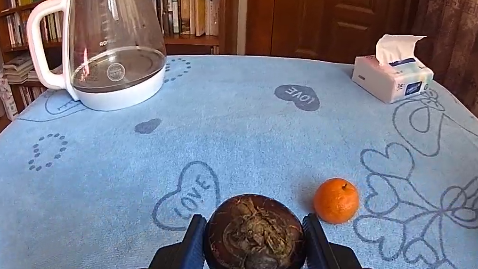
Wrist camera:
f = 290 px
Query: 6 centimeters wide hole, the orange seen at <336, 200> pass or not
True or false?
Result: true
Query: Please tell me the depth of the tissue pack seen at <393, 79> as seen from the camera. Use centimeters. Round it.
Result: 40
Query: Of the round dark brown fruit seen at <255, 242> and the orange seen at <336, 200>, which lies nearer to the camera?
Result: round dark brown fruit
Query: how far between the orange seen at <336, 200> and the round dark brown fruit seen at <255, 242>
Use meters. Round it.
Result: 0.14
